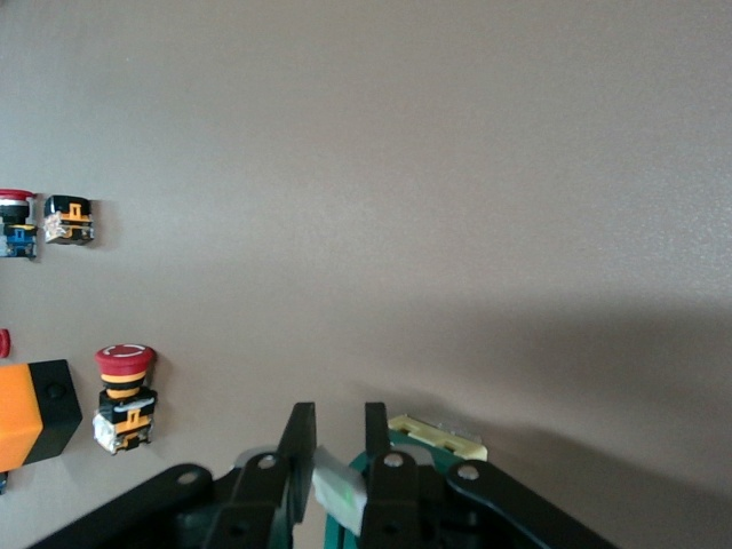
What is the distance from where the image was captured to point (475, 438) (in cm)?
18.6

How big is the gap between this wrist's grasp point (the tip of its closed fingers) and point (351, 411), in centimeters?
6.2

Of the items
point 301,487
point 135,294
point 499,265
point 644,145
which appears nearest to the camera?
point 301,487

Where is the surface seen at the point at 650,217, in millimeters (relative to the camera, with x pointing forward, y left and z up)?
(151, -97, 20)

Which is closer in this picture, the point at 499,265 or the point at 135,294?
the point at 499,265

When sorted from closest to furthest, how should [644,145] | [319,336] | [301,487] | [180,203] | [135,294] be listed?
[301,487]
[644,145]
[319,336]
[180,203]
[135,294]

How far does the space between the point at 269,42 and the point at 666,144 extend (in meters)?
0.228

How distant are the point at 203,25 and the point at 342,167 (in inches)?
7.23

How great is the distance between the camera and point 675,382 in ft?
0.477

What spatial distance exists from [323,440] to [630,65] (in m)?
0.217

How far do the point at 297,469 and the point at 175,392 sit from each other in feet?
0.772

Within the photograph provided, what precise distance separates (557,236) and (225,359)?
21.6cm

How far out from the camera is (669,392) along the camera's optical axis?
0.479 feet

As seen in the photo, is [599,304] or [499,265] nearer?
[599,304]

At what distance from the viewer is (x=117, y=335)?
0.382 m

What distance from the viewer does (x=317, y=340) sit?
24.1 cm

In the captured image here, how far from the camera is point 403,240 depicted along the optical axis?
0.690 ft

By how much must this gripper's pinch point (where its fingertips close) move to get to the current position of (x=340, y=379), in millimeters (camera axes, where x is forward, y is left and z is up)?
(67, 4, 6)

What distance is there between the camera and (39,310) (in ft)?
1.635

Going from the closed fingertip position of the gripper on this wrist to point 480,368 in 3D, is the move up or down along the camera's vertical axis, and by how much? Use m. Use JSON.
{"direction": "up", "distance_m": 0.021}

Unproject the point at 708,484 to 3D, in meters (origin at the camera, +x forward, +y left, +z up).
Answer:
(0.140, -0.108, -0.066)

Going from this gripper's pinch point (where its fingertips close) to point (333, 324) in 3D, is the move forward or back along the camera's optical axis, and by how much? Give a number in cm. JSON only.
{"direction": "forward", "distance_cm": 7.1}

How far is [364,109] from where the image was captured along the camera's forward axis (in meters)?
0.226

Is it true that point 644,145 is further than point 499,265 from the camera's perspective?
No

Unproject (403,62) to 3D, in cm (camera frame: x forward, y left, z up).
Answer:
(21.3, -1.7, 10.4)

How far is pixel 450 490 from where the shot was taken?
10.8 centimetres
